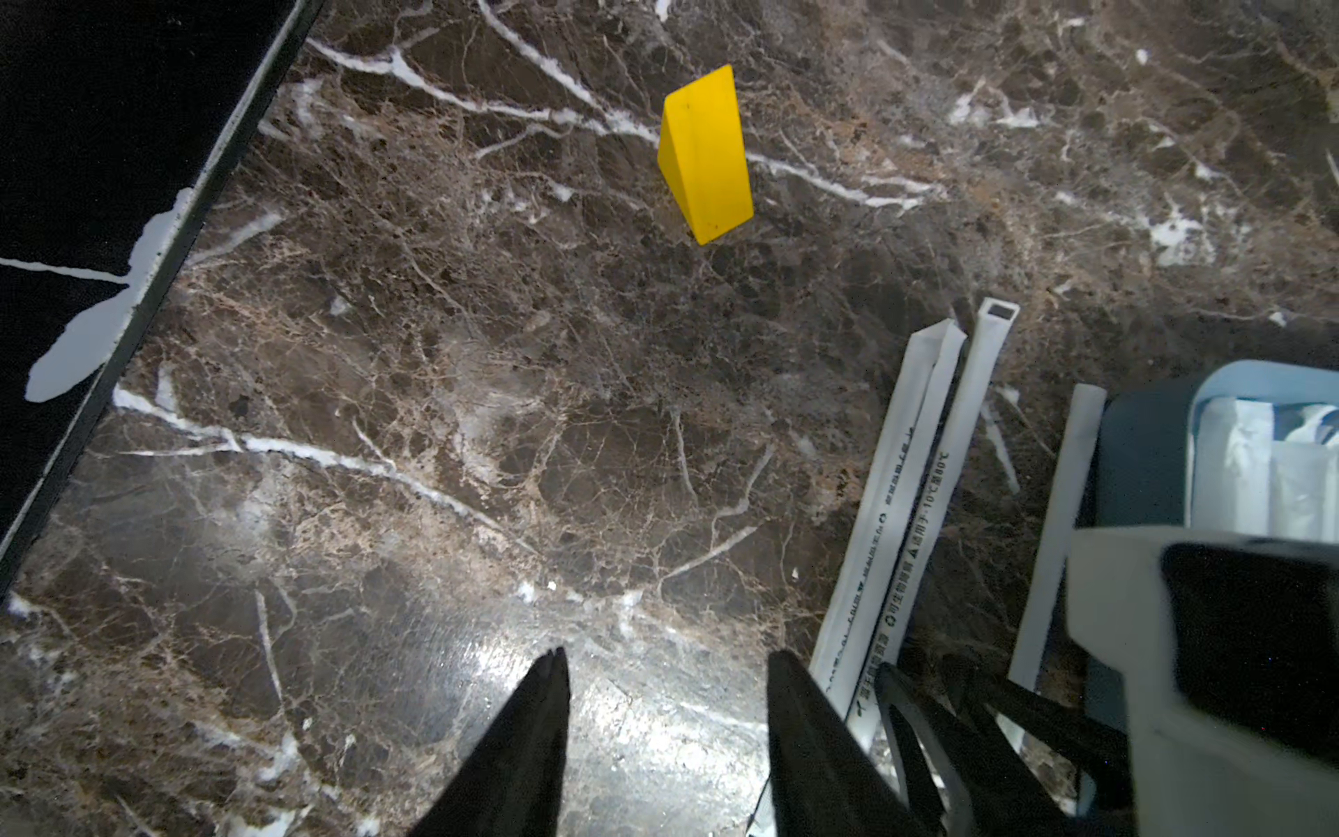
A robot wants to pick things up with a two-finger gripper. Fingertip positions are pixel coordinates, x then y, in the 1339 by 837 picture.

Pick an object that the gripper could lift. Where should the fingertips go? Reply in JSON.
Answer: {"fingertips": [[653, 201], [758, 147]]}

